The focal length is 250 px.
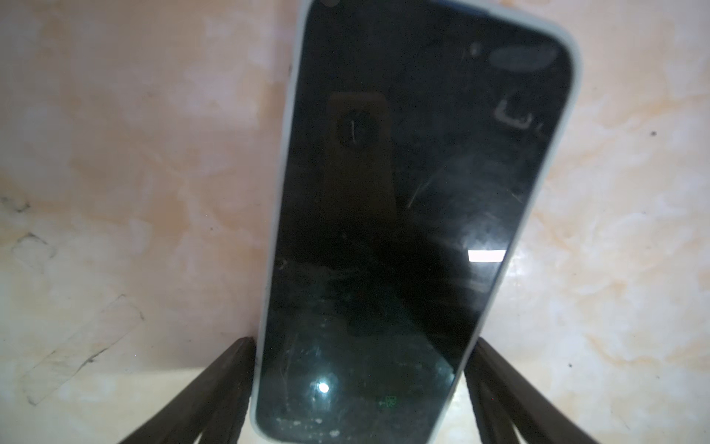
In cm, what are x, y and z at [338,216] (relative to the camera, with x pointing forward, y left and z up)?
(7.3, 0.6, -0.1)

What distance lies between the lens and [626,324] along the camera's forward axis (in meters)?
0.098

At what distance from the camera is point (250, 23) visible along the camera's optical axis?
2.68 inches

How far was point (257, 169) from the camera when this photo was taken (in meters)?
0.079

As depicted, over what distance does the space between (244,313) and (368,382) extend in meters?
0.052

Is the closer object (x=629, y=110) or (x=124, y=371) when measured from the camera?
(x=629, y=110)

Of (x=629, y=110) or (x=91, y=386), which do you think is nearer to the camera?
(x=629, y=110)

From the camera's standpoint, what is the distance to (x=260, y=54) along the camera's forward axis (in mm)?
70

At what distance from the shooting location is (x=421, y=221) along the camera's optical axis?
74 millimetres

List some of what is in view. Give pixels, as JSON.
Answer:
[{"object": "black-screened phone", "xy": [403, 192]}, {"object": "pale grey-green phone case", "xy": [284, 154]}]

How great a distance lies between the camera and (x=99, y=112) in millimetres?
74

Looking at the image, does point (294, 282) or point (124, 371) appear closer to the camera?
point (294, 282)

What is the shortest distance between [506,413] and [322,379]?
60 mm

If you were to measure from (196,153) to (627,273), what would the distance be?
0.155 meters

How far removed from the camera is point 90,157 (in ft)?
0.253

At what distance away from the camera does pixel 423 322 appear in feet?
0.271

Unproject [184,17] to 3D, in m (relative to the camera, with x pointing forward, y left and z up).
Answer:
(0.067, 0.048, 0.049)

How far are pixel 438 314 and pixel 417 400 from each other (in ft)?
0.115
